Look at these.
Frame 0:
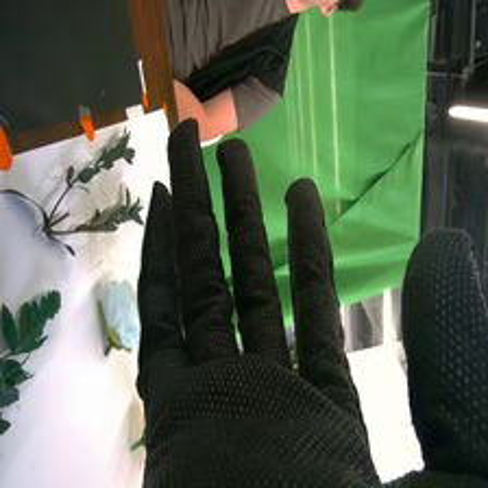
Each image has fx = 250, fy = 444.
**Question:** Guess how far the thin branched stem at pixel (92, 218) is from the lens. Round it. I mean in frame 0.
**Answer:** 22 centimeters

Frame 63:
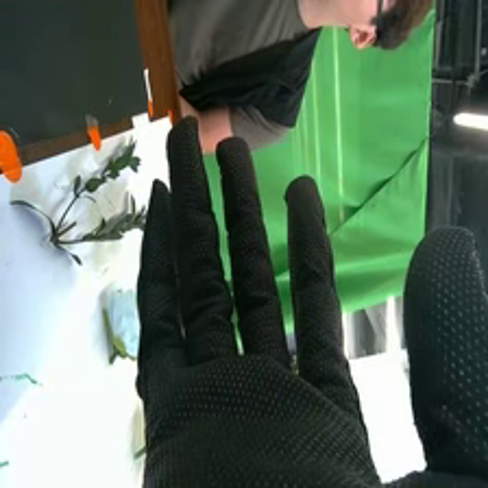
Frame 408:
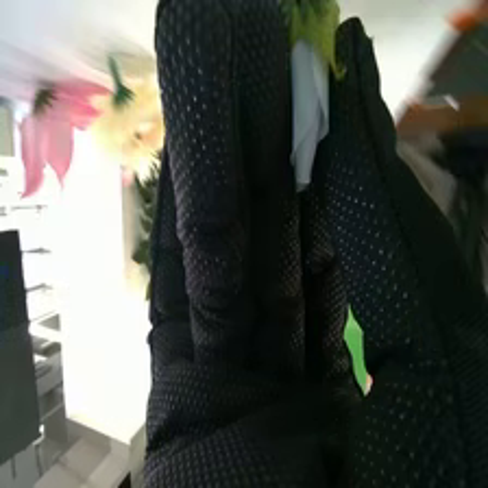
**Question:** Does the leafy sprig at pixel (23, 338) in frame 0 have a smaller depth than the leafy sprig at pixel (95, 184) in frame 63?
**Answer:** Yep

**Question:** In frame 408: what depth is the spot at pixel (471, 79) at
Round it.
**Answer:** 17 centimeters

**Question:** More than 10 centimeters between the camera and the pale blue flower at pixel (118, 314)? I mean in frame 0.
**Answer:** Yep

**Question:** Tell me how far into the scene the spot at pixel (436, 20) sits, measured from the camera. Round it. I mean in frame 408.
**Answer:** 12 centimeters

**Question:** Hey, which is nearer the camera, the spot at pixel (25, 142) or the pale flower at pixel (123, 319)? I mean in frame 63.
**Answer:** The spot at pixel (25, 142)

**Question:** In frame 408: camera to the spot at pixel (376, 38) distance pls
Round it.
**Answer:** 13 centimeters

